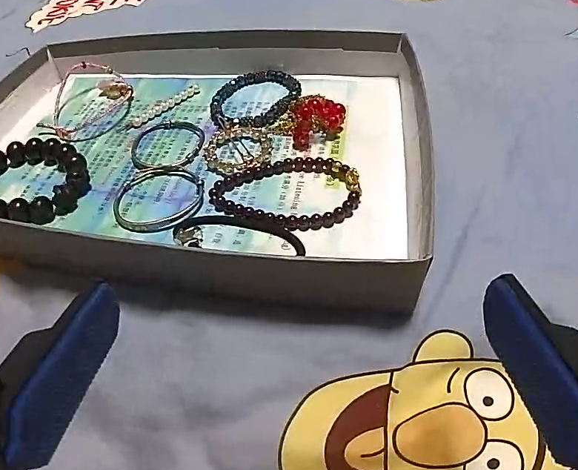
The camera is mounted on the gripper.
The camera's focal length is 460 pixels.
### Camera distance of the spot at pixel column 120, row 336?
19.1 cm.

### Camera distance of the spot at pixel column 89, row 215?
23.0 cm.

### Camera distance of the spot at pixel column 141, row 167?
25.3 cm.

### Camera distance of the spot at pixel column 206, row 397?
17.4 cm.

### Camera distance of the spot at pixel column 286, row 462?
15.7 cm.

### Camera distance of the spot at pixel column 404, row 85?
27.1 cm.

